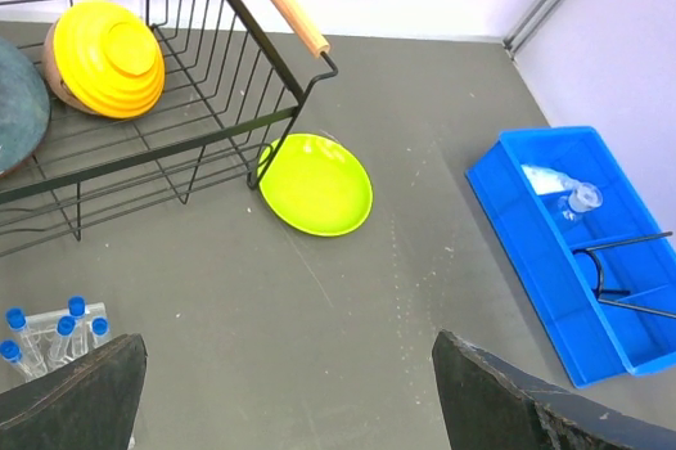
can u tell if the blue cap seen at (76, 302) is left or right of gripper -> left
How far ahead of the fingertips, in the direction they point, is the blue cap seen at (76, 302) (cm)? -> 16.6 cm
